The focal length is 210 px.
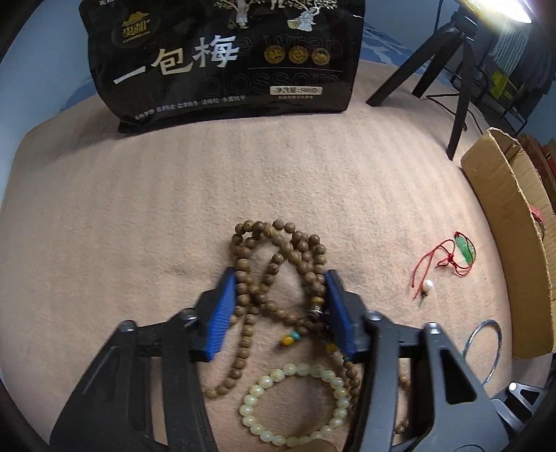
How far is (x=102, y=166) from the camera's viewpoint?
0.14 meters

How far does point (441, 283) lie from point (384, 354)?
0.361ft

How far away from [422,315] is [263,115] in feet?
0.67

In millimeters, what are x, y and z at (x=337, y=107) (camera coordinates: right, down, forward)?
(57, -109, 184)

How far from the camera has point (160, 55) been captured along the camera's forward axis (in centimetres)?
11.6

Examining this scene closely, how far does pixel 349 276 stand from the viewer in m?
0.12

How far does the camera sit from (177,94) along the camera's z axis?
5.88 inches

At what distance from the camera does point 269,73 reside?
149 mm

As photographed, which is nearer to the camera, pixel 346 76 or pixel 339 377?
pixel 339 377

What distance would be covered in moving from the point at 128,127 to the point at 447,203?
311mm

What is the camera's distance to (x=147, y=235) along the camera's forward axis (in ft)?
0.40

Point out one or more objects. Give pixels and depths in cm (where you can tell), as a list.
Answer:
- brown wooden bead necklace (278, 264)
- black snack bag (222, 58): 13.4 cm
- pale bead bracelet (295, 403)

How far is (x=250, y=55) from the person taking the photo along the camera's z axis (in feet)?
0.44

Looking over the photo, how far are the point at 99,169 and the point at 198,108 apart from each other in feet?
0.36

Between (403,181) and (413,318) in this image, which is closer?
(413,318)

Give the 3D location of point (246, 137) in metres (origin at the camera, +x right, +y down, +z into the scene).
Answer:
(-0.026, -0.065, 0.163)

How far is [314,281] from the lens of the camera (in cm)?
11.1
